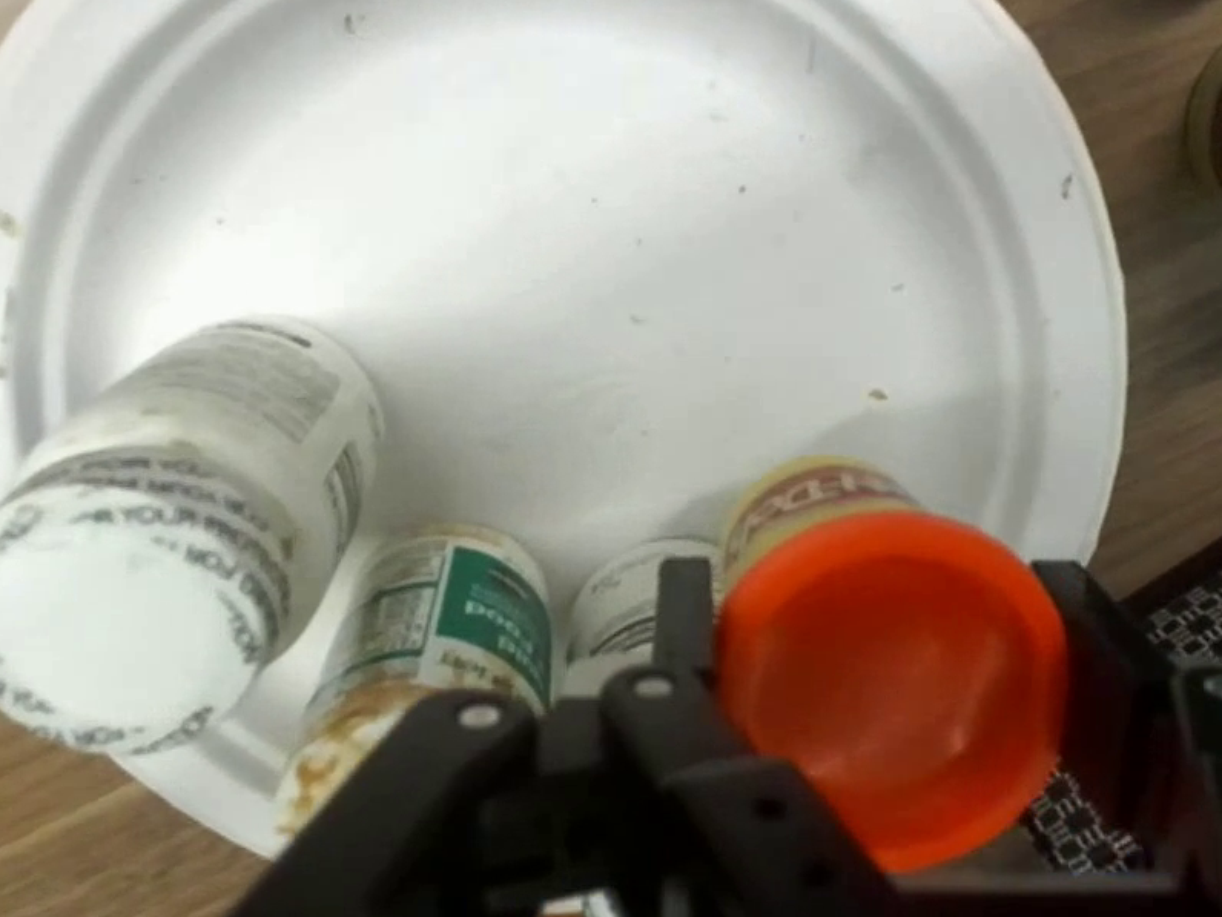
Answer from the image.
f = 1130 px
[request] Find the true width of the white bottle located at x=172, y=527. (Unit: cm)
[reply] 4.3 centimeters
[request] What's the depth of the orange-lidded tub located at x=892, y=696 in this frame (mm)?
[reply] 150 millimeters
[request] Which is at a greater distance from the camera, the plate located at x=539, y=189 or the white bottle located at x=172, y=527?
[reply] the plate
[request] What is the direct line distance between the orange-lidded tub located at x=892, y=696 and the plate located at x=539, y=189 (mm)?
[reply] 116 millimeters
